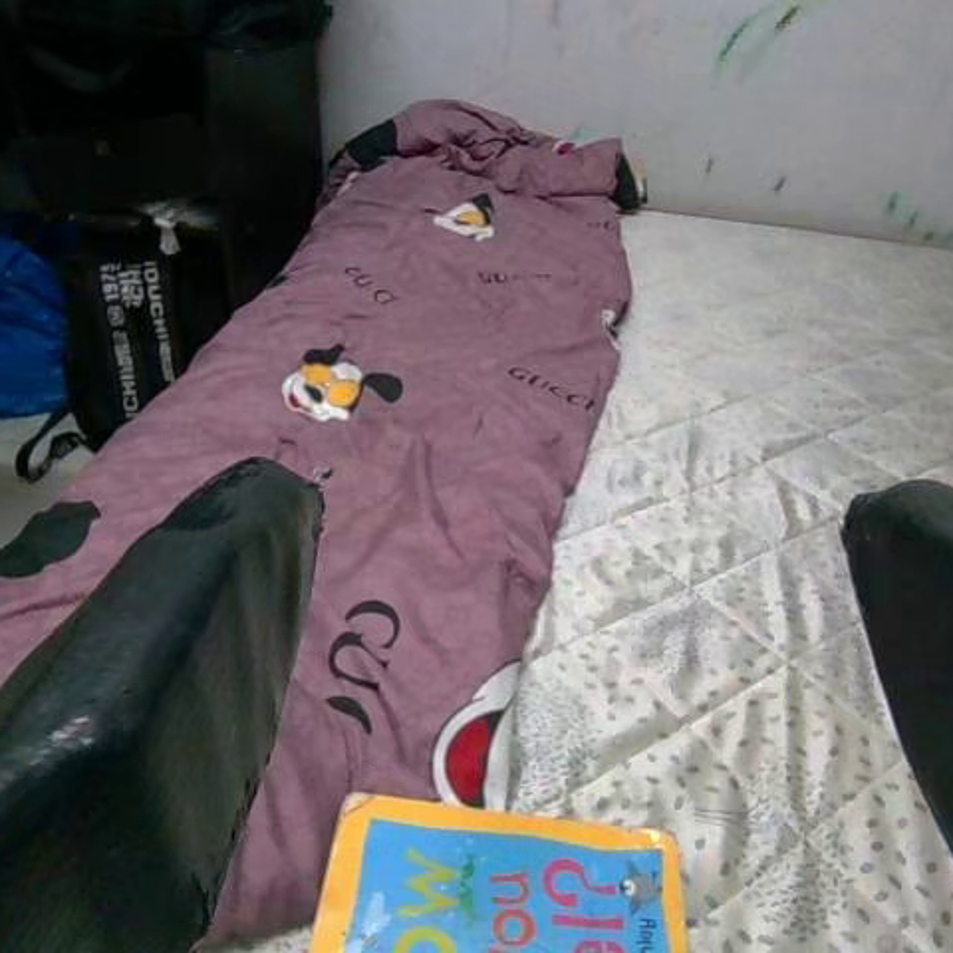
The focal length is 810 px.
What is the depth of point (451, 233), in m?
1.078
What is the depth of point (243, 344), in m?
0.845
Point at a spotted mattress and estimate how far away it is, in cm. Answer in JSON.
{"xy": [805, 372], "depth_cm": 92.2}
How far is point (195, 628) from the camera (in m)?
0.065
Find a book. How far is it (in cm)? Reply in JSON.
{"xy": [425, 878], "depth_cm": 40.4}
